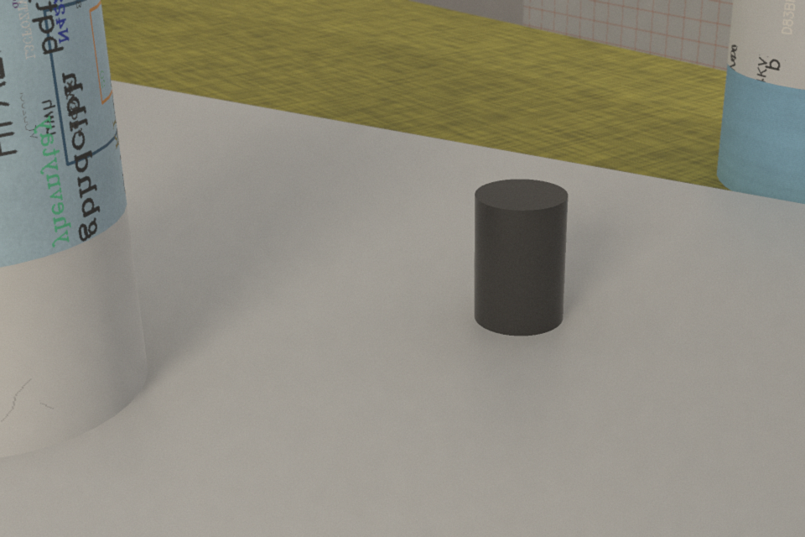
What's farther from the viewpoint: pixel (766, 36) or the cylinder near (520, 256)?
(A) pixel (766, 36)
(B) the cylinder near (520, 256)
A
the depth at pixel (305, 165)?
(A) 38 cm
(B) 23 cm
A
Checking: how far is pixel (257, 153) from my camera right now?
(A) 239 cm
(B) 40 cm
(C) 72 cm
(D) 132 cm
B
If I'm looking through this camera, how far away is pixel (561, 171)?
(A) 37 cm
(B) 23 cm
(C) 15 cm
A
Estimate depth: pixel (713, 148).
(A) 22 cm
(B) 79 cm
(C) 149 cm
(D) 42 cm
D
camera to pixel (195, 394) distance pls
(A) 24 cm
(B) 57 cm
(C) 15 cm
(D) 37 cm
A
What's the distance to pixel (49, 111) from the camera position?
(A) 30 cm
(B) 67 cm
(C) 20 cm
(D) 45 cm
C
What distance is there between pixel (713, 148) and the cylinder near (520, 256)?
(A) 19 cm
(B) 10 cm
A
